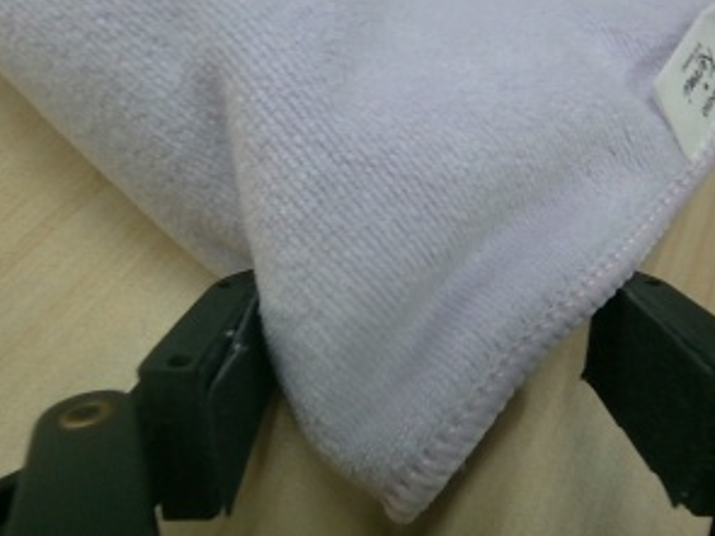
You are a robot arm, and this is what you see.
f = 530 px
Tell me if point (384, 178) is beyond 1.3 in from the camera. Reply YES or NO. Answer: YES
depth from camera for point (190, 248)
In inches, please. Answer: 4 in
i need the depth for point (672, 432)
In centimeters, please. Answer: 7 cm
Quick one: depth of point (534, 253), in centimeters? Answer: 9 cm
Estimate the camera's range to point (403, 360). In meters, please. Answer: 0.08 m
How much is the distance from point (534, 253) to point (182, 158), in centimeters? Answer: 6 cm
